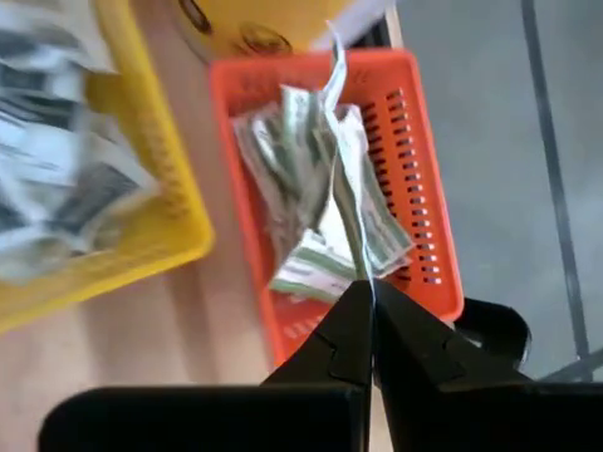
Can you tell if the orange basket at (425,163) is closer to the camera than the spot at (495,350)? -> Yes
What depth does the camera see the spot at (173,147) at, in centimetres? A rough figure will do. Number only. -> 18
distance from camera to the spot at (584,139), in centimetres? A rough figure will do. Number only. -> 159
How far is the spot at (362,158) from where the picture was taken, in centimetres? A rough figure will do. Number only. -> 24
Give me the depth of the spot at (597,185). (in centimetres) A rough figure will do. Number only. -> 162
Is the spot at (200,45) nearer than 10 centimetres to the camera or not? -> No
